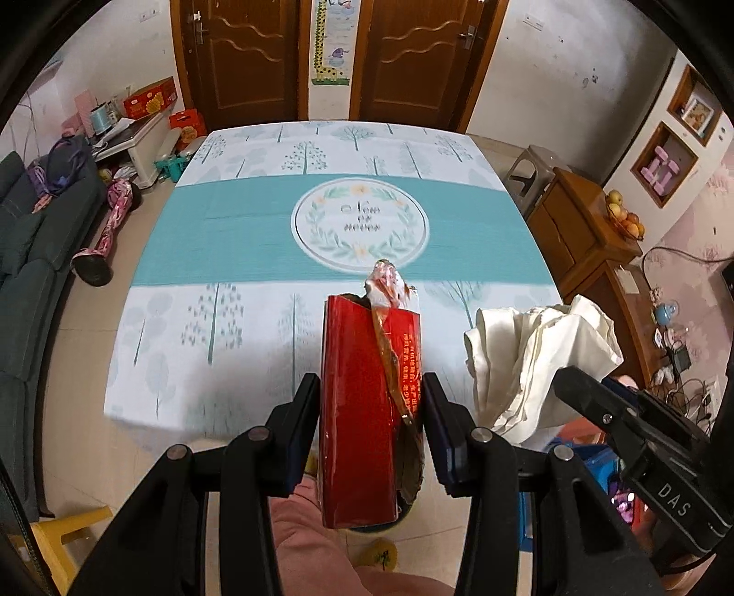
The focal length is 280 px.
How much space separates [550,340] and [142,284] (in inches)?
18.01

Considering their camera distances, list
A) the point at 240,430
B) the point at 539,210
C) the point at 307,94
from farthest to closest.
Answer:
the point at 307,94
the point at 539,210
the point at 240,430

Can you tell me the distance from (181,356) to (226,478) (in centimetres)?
28.9

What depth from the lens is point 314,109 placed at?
5.238 feet

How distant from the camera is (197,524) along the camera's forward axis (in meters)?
0.048

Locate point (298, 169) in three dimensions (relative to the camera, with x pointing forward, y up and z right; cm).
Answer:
(45.0, 25.1, -12.0)

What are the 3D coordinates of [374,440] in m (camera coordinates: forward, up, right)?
(0.081, -0.040, 0.003)

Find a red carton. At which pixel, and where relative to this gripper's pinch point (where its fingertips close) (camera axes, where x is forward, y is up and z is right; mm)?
(363, 403), offset (-47, 6, 0)

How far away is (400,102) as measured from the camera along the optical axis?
1742mm

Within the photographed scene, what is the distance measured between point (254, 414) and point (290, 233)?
0.801 ft

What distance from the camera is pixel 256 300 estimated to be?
32.2 centimetres

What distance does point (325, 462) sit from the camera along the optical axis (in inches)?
2.95

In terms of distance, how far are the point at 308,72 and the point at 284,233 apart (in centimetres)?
174.7

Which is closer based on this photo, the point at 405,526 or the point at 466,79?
the point at 405,526

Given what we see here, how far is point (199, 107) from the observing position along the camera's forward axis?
4.648 ft

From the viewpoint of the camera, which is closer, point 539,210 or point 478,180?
point 478,180

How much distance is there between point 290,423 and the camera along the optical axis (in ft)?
0.260

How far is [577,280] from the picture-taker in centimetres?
107.8
